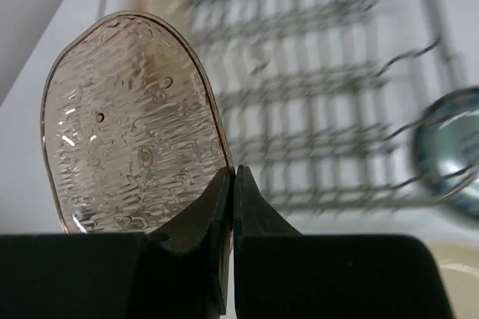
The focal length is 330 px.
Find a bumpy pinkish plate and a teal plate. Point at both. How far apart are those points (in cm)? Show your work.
Bumpy pinkish plate: pixel (132, 120), depth ≈ 16.9 cm
Teal plate: pixel (472, 151), depth ≈ 34.4 cm
Gap across the image ≈ 29.6 cm
Depth gap = 34.4 − 16.9 = 17.5 cm
Total distance = √(gap across the image² + depth gap²) = √(29.6² + 17.5²) = 34.4 cm
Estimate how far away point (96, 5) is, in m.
0.614
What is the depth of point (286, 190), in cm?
39.2
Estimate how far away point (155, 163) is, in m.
0.165
